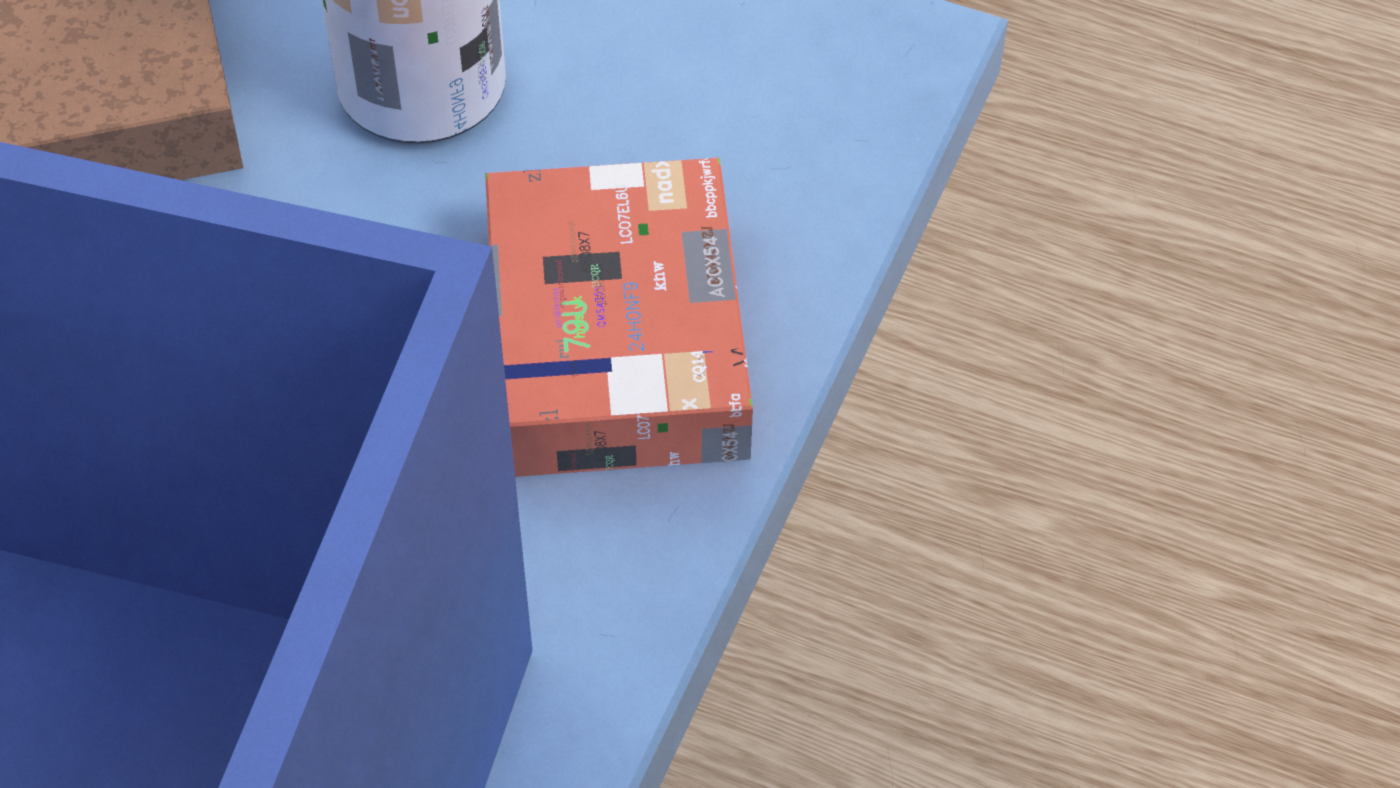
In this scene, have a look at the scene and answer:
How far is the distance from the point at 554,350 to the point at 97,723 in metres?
0.157

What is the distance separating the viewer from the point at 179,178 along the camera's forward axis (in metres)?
0.724

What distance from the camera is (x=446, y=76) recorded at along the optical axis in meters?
0.710

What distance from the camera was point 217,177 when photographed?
0.727 meters

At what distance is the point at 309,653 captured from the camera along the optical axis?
17.14 inches

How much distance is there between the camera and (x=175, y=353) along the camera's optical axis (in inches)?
21.24

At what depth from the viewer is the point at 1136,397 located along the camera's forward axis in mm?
1611

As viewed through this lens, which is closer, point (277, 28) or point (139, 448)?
point (139, 448)

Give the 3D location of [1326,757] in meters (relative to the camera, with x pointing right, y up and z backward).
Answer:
(0.385, -0.223, -1.454)

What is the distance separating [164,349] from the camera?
1.770 ft

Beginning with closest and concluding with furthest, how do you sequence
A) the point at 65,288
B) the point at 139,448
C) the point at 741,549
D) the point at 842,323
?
the point at 65,288 < the point at 139,448 < the point at 741,549 < the point at 842,323

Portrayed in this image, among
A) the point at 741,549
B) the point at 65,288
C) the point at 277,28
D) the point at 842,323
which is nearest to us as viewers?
the point at 65,288

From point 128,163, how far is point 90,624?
155 mm

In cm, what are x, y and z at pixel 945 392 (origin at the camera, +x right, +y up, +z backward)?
(16.7, 0.1, -161.3)

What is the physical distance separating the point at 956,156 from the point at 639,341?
157 millimetres

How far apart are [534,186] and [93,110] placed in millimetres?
135

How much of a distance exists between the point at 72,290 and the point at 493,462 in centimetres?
10.1

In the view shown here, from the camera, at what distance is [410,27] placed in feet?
2.262

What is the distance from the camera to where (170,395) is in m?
0.555

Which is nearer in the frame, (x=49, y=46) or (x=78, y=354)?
(x=78, y=354)

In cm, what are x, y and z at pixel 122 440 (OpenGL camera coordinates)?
(-14.1, -1.1, -57.8)

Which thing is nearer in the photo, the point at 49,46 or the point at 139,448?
the point at 139,448
